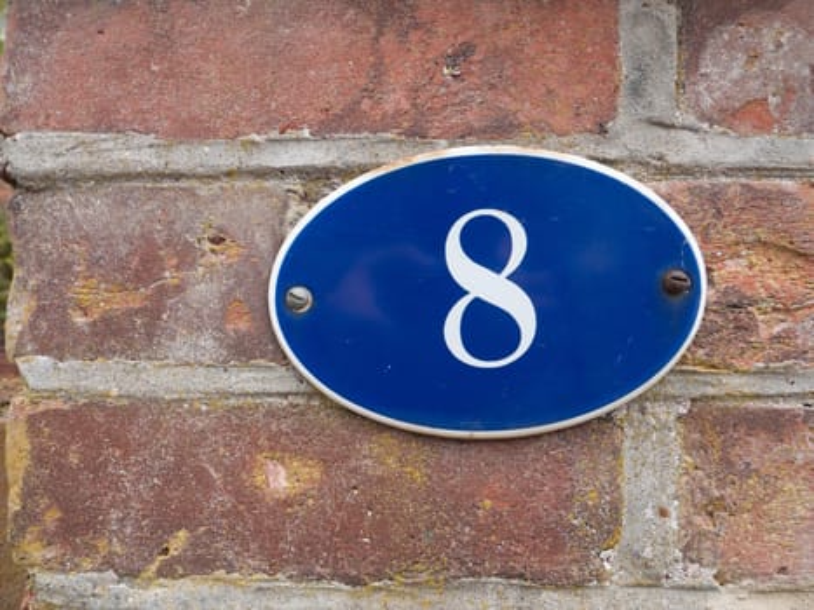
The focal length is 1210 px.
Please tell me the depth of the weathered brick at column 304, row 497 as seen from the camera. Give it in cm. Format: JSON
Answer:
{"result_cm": 44.1}
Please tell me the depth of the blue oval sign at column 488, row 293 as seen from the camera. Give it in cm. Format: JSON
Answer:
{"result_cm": 42.7}
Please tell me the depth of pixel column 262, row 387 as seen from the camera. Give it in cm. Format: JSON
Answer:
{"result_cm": 44.1}
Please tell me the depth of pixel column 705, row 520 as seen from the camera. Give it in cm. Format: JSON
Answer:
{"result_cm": 43.8}
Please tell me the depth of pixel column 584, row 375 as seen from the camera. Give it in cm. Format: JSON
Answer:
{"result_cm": 43.1}
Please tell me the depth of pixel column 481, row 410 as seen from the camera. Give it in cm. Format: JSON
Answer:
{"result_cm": 43.5}
